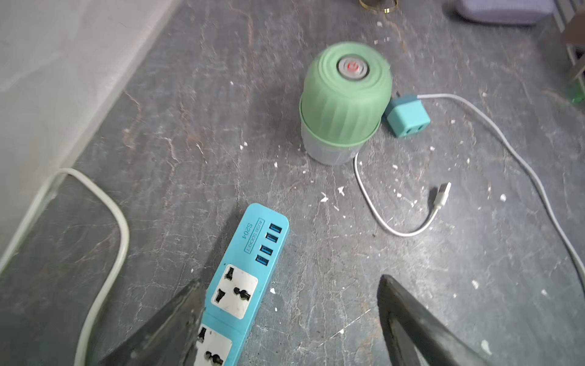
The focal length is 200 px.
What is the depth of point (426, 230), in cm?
24.0
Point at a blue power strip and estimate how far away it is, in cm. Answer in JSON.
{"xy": [240, 281], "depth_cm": 19.5}
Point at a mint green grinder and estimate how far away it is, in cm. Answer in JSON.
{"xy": [346, 94], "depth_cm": 17.1}
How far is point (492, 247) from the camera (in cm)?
23.3
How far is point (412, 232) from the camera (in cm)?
23.7
